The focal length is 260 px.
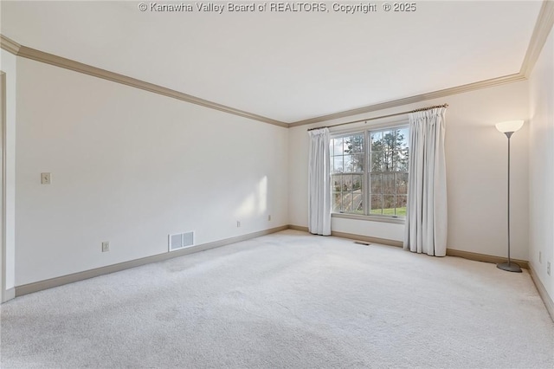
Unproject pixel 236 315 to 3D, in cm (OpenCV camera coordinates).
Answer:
(-35, 113, 221)

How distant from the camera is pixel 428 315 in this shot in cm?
220

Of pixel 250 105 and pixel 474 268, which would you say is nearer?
pixel 474 268

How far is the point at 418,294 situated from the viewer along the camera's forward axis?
2.61 meters

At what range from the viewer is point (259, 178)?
5.36 m

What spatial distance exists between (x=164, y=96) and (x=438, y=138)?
4173 millimetres

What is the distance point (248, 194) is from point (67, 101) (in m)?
3.09

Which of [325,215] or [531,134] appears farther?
[325,215]

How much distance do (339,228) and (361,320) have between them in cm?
325

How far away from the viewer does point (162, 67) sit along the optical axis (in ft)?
10.1

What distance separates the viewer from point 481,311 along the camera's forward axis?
2.26 metres

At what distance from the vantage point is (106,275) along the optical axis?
3135mm

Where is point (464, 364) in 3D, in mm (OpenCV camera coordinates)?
(1176, 1127, 1607)

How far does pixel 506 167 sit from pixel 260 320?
149 inches

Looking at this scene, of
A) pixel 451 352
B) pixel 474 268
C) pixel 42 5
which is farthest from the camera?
pixel 474 268

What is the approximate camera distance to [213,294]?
8.59 ft

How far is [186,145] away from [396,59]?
3.11 meters

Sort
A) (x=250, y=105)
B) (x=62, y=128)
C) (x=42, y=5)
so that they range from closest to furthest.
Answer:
(x=42, y=5) → (x=62, y=128) → (x=250, y=105)

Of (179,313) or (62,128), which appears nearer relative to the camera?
(179,313)

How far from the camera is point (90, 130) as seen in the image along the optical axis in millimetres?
3045

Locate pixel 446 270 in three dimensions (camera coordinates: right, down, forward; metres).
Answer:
(2.18, 1.11, 3.30)

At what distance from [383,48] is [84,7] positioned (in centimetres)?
272

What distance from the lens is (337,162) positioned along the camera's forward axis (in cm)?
548
